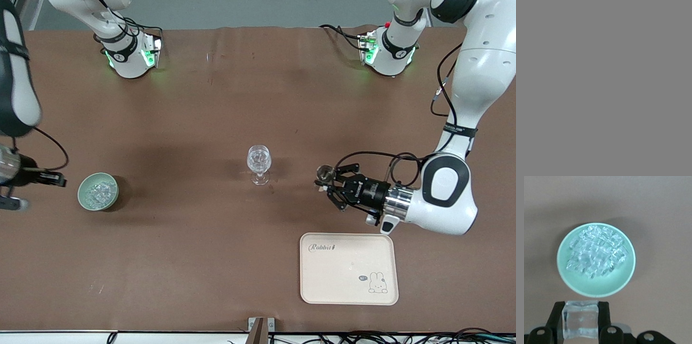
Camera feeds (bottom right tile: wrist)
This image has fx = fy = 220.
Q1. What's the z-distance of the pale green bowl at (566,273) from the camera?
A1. 15 in

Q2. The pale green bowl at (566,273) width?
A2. 5 in

